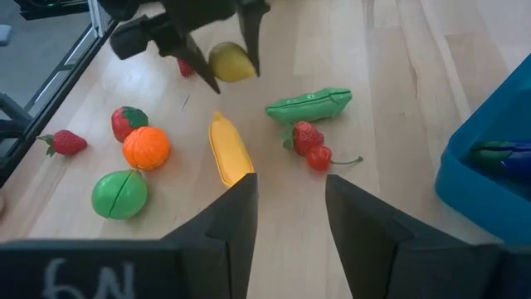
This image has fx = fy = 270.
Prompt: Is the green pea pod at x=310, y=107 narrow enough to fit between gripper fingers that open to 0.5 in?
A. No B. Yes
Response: A

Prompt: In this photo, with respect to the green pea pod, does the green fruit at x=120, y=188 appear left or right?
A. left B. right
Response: A

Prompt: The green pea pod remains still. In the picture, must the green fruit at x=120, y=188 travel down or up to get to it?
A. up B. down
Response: A

